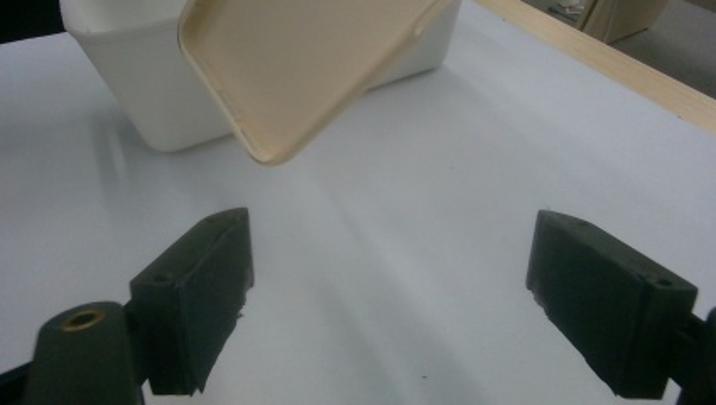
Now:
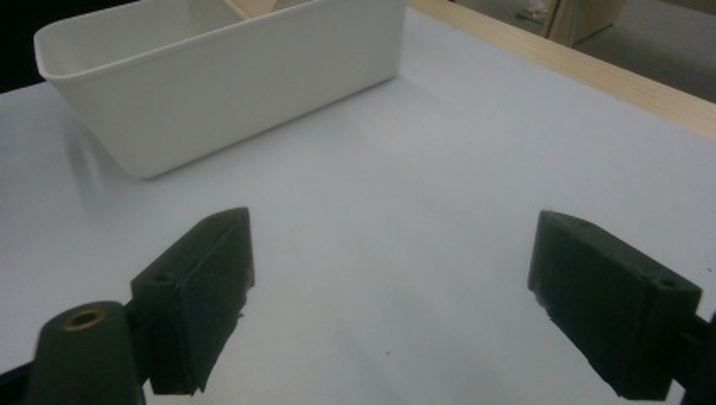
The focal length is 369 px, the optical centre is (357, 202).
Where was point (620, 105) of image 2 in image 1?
[682, 121]
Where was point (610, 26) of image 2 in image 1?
[645, 29]
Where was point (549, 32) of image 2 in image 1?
[583, 29]
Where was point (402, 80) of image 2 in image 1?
[445, 70]
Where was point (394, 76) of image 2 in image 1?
[437, 67]
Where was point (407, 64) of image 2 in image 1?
[451, 54]
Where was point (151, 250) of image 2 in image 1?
[171, 233]
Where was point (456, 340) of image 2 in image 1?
[496, 366]
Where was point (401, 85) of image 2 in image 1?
[442, 75]
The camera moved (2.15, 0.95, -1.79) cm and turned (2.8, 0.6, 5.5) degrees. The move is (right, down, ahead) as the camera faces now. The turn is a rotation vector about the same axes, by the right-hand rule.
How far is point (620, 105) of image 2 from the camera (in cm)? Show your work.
Match in image 1: (682, 121)
Lens distortion: small
Without the rotation = (682, 121) rotated by (-2.8, -0.6, -5.5) degrees = (663, 110)
Disparity in x = 663 - 620 = 43 px
Pixels from centre = 663 - 357 = 306 px
Depth = (focal length * move right - pixels from centre * move ahead) / disparity = (369 * 2.15 - 306 * (-1.79)) / 43 = (793.35 - (-547.74)) / 43 = 1341.09 / 43 = 31.2 cm
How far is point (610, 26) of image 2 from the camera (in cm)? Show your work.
Match in image 1: (645, 29)
Lens distortion: small
Without the rotation = (645, 29) rotated by (-2.8, -0.6, -5.5) degrees = (616, 26)
Disparity in x = 616 - 610 = 6 px, too small to triangulate
Estimated depth ≈ 188.0 cm
